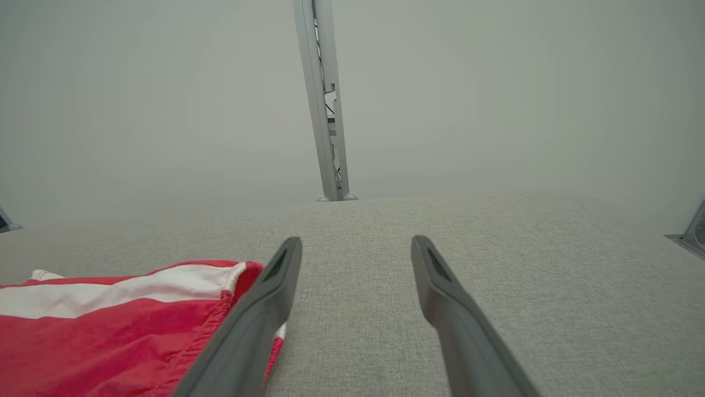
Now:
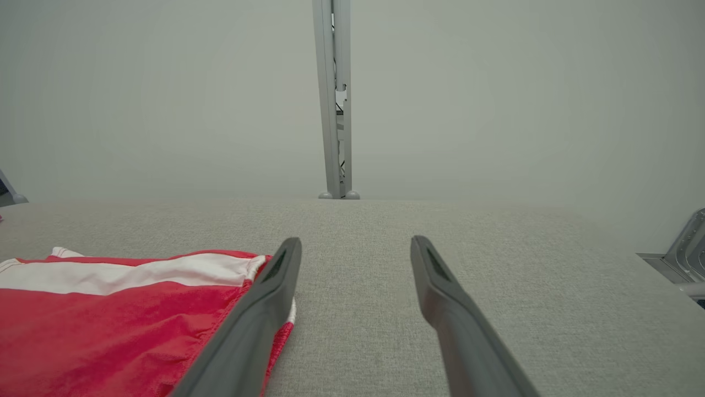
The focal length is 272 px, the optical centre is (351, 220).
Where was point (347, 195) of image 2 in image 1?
[344, 198]
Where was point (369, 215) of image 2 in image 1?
[366, 214]
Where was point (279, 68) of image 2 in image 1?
[264, 73]
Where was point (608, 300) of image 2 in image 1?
[640, 285]
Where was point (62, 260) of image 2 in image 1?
[39, 283]
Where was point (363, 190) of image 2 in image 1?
[361, 192]
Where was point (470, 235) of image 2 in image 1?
[476, 226]
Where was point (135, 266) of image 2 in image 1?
[112, 284]
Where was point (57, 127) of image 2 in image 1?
[47, 152]
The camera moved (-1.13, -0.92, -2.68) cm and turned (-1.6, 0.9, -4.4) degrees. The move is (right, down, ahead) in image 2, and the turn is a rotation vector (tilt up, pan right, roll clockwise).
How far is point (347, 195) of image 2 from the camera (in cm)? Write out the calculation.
In image 1: (344, 198)
Lens distortion: small
Corrected for the turn = (344, 198) rotated by (1.6, -0.9, 4.4) degrees = (342, 190)
Disparity in x = 342 - 347 = -5 px, too small to triangulate
Depth: about 74.7 cm
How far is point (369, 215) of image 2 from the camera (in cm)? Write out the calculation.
In image 1: (366, 214)
Lens distortion: small
Corrected for the turn = (366, 214) rotated by (1.6, -0.9, 4.4) degrees = (362, 207)
Disparity in y = 207 - 215 = -8 px, too small to triangulate
Depth: about 38.1 cm
